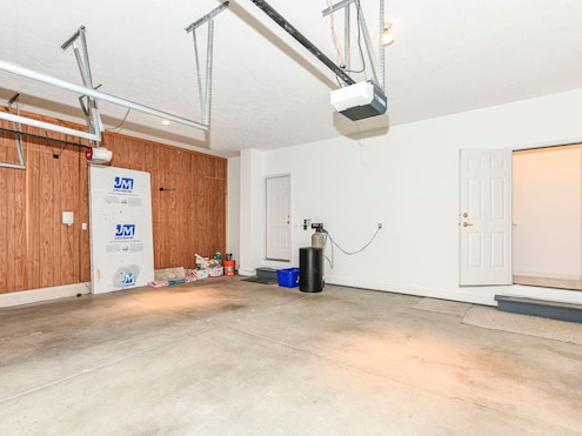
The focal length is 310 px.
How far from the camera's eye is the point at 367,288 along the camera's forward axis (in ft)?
19.6

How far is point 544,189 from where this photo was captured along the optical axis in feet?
21.7

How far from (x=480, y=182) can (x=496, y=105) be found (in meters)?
1.19

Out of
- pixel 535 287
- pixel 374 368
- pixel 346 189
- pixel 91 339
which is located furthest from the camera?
pixel 346 189

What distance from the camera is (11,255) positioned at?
15.4 feet

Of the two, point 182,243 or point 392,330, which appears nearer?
point 392,330

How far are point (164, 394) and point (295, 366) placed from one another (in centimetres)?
107

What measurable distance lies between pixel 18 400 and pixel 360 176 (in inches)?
221

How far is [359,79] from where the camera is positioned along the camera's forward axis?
3.94 meters

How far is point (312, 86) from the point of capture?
4.11m

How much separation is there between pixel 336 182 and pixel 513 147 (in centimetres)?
289

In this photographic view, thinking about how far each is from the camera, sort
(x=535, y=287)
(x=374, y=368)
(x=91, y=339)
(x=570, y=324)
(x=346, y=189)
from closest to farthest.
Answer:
(x=374, y=368), (x=91, y=339), (x=570, y=324), (x=535, y=287), (x=346, y=189)

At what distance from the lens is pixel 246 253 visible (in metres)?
7.53

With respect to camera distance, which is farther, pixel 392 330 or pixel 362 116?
pixel 392 330

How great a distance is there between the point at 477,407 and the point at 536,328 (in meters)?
2.33

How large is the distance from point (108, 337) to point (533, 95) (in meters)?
6.27

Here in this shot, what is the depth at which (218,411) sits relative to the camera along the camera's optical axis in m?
2.01

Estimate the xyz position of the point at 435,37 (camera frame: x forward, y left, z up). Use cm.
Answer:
(309, -137, 173)

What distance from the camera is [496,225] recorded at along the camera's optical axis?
487 cm

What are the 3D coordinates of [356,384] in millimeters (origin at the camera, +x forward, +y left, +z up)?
(2399, -497, -1279)

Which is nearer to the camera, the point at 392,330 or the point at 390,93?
the point at 392,330

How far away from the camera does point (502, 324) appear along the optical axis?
3924mm

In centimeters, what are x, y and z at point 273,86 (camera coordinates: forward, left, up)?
(407, 24, 171)
